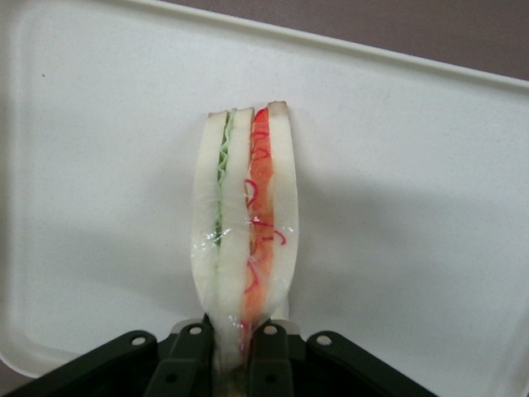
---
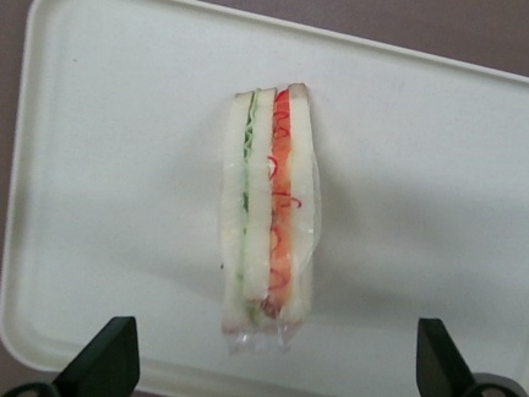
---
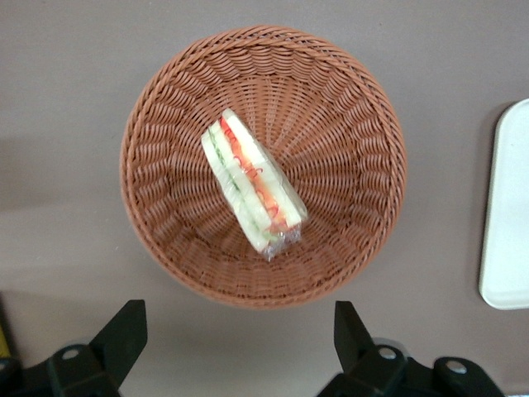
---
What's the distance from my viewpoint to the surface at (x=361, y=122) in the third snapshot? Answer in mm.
336
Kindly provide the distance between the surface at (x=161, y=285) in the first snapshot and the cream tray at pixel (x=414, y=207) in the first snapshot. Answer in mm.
179
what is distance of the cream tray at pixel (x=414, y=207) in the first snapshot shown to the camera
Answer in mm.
203
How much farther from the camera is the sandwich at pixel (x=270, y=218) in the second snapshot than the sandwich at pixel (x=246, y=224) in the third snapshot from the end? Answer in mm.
106
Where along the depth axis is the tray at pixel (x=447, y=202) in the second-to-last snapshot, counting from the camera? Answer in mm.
304
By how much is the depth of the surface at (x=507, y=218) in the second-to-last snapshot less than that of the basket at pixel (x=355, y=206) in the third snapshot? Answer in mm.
71
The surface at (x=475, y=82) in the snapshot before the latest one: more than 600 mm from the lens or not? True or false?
false
